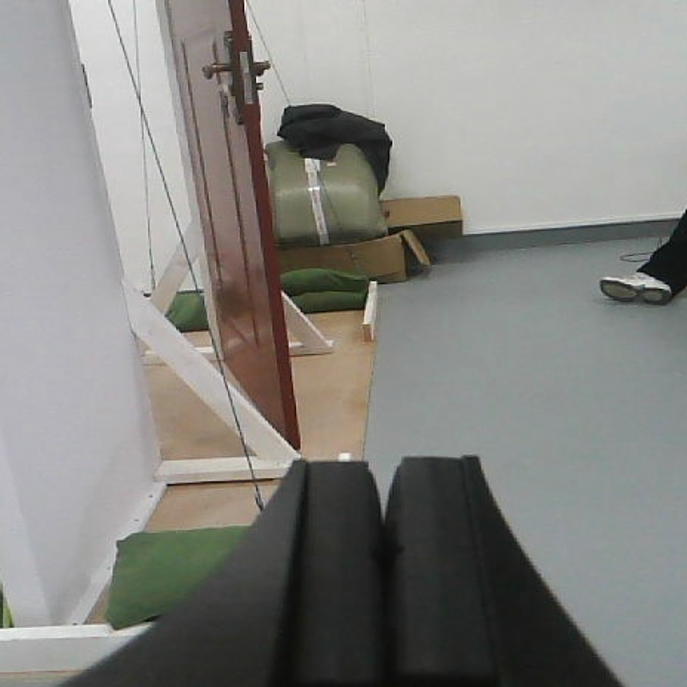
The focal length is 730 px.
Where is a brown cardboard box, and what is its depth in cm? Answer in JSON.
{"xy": [425, 219], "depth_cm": 391.0}
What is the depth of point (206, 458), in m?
2.070
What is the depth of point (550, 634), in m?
0.079
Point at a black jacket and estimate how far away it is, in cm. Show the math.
Position in the image: (330, 132)
Endpoints: (284, 114), (388, 160)
Size in pixels = √((388 - 284)² + (160 - 114)²) = 114 px
Real size ≈ 59.5 cm
Depth = focal length · real size / size in pixels = 730 · 59.5 / 114 = 381.0 cm
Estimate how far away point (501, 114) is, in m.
4.009
